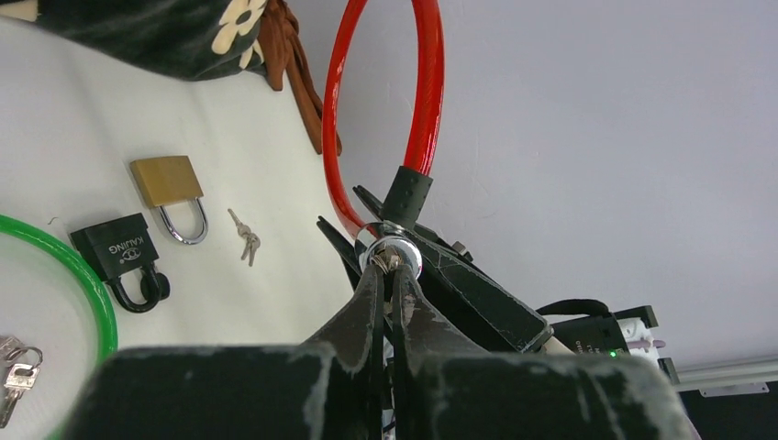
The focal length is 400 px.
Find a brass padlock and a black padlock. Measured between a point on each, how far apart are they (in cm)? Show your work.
Brass padlock: pixel (166, 178), depth ≈ 42.1 cm
Black padlock: pixel (115, 245), depth ≈ 34.1 cm
Offset across the image ≈ 6.7 cm
Depth offset = 42.1 − 34.1 = 8.0 cm
Distance = √(offset across the image² + depth offset²) = √(6.7² + 8.0²) = 10.4 cm
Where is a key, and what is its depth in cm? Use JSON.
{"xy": [23, 375], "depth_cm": 28.1}
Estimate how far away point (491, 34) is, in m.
0.726
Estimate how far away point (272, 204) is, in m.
0.586
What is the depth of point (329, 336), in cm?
8.3
